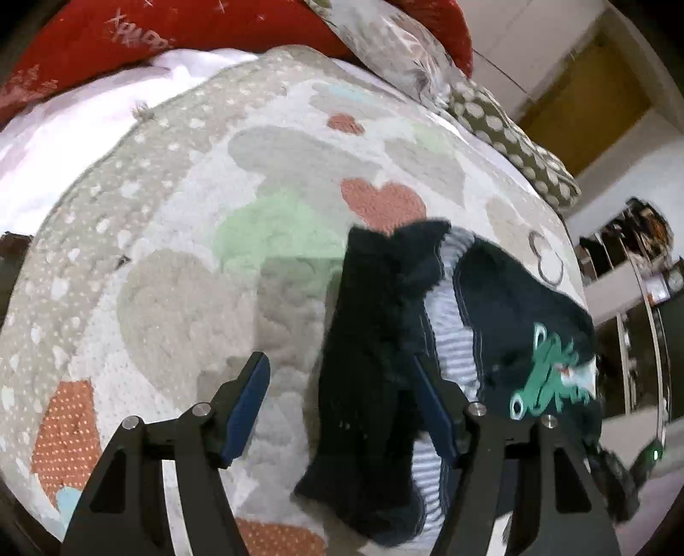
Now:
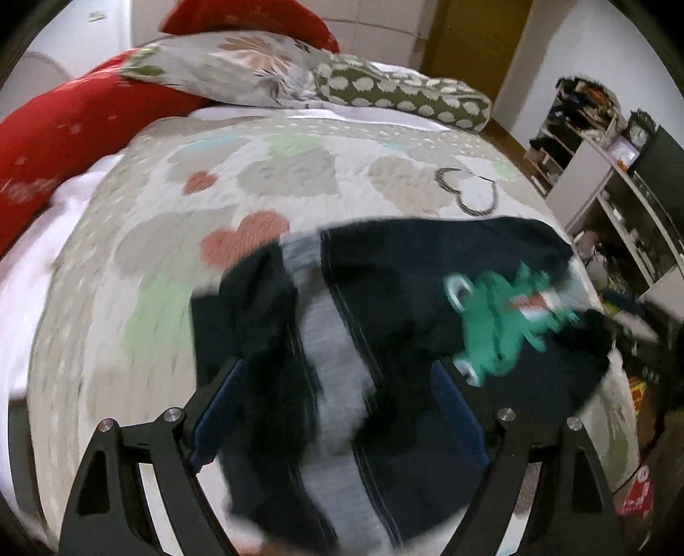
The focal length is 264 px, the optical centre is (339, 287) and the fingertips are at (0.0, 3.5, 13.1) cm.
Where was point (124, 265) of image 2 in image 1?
[240, 156]
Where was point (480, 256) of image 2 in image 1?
[549, 317]
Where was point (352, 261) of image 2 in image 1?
[476, 273]
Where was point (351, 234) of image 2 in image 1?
[488, 251]
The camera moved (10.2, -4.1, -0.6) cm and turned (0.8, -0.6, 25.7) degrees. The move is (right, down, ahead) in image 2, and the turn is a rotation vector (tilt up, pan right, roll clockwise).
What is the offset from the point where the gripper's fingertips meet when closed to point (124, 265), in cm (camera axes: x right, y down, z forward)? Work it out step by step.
In image 1: (240, 156)
Lens distortion: too large to triangulate
Depth by eye ≈ 20.9 cm
Right of the camera ≈ -22.7 cm
Down from the camera ≈ -2.3 cm
Offset = (right, down, depth) - fingertips = (-22.7, -2.3, 20.9) - (0.0, 3.5, 13.1) = (-22.7, -5.8, 7.8) cm
Would closing now pinch that exact spot? no
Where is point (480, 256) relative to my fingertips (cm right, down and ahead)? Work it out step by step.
In image 1: (549, 317)
Lens distortion: too large to triangulate
Depth by eye ≈ 24.6 cm
Right of the camera ≈ 14.7 cm
Down from the camera ≈ -3.3 cm
Offset = (right, down, depth) - fingertips = (14.7, -3.3, 24.6) - (0.0, 3.5, 13.1) = (14.7, -6.8, 11.5) cm
Would closing now pinch that exact spot? no
